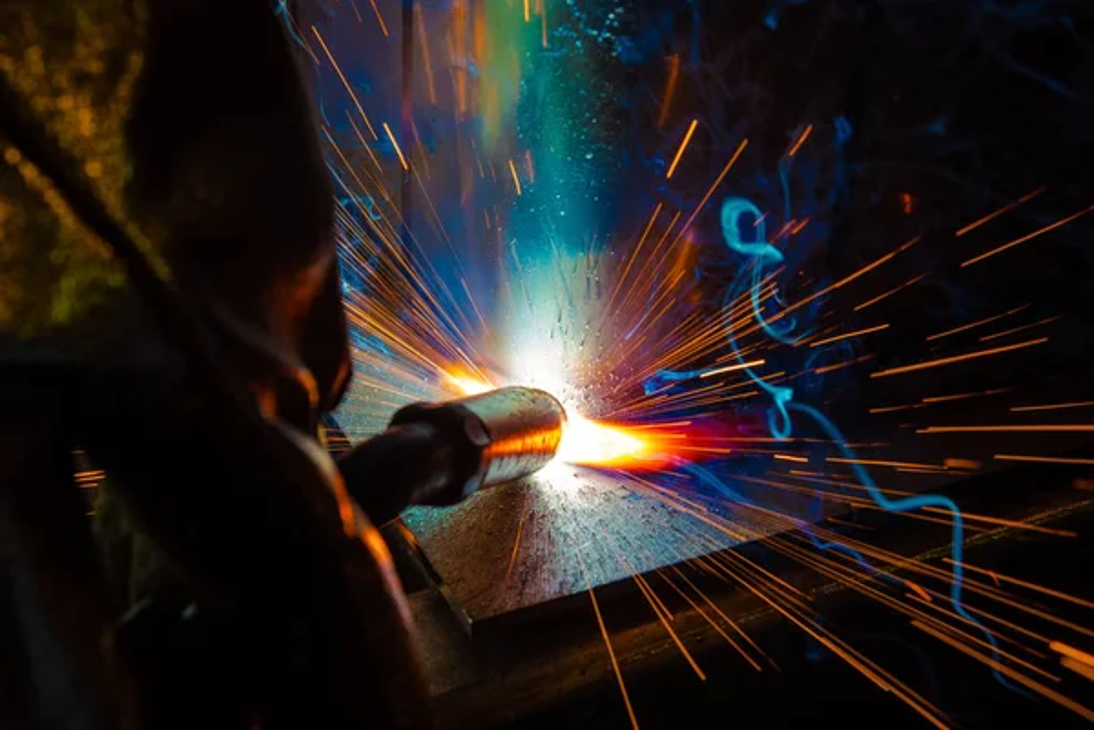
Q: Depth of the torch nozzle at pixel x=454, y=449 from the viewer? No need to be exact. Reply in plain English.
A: Along the camera's viewing axis, the torch nozzle at pixel x=454, y=449 is 0.31 m out.
